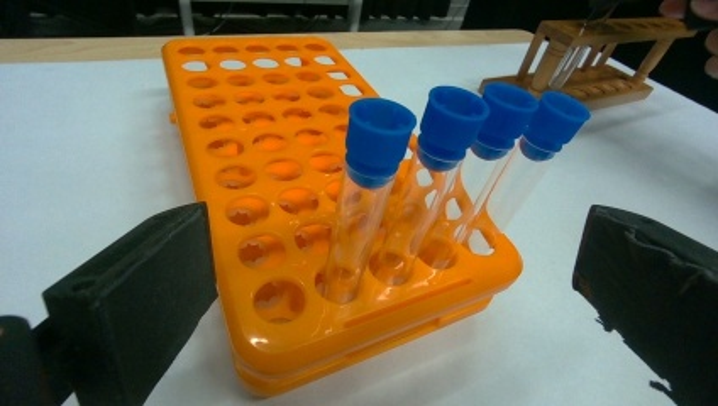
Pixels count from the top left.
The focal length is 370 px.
<question>Suppose wrapping paper unrolled sideways across the frame reached the blue cap located at (381, 122) first and the blue stopper located at (561, 114) second. Which edge, left or right, did it start at?</question>
<answer>left</answer>
<question>If you're looking at the blue stopper located at (561, 114) in the image and want to look at the blue cap located at (381, 122) next, which way do you shift your gaze, right or left?</question>
<answer>left</answer>
